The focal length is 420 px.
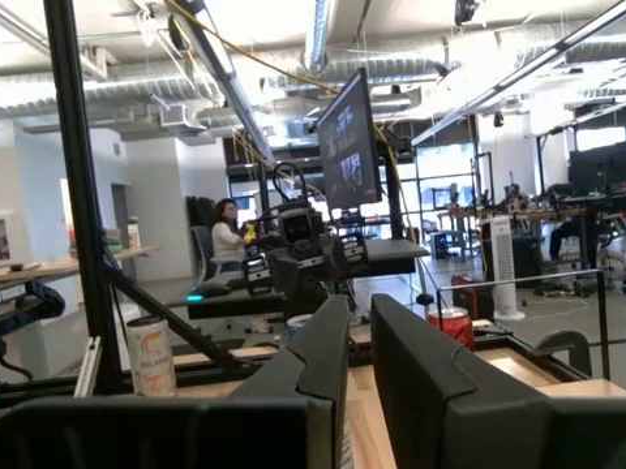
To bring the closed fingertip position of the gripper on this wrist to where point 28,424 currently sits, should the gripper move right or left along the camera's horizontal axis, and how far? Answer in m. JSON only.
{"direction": "left", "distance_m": 0.037}

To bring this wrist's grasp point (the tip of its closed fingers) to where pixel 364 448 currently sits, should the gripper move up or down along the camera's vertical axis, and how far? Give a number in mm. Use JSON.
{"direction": "down", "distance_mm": 236}

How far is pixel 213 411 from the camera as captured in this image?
0.034 meters

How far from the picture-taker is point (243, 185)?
5.414 m

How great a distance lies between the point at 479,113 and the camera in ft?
17.317

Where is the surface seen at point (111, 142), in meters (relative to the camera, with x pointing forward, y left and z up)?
(5.440, 2.566, 1.170)

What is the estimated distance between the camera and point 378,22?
4.006 metres

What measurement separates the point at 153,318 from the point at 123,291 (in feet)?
0.514

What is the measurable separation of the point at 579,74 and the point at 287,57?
348.6 cm

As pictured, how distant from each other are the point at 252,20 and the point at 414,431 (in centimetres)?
410.1

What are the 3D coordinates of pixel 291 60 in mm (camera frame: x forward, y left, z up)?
(4253, 214, 1747)

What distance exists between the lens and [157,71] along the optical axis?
420.0cm

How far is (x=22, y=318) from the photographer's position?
2.697 feet

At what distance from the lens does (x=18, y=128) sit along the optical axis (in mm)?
4702

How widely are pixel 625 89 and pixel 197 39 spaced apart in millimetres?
4927

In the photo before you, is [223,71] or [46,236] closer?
[223,71]

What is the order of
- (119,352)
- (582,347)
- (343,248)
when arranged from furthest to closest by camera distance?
(119,352) → (582,347) → (343,248)

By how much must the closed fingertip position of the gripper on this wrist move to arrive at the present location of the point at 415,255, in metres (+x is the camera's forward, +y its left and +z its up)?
(1.081, -0.277, -0.042)

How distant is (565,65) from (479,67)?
2.884ft

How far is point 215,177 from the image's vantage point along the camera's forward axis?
553.4 centimetres

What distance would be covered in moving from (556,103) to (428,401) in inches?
241.07

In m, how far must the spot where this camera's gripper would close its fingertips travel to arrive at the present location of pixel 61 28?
0.802

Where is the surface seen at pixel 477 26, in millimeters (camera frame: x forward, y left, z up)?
(4206, -1667, 2099)

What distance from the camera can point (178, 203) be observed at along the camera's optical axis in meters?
5.507

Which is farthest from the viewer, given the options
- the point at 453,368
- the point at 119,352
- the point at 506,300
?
the point at 506,300

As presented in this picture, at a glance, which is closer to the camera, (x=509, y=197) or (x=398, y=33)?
(x=398, y=33)

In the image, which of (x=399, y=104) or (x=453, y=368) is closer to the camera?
(x=453, y=368)
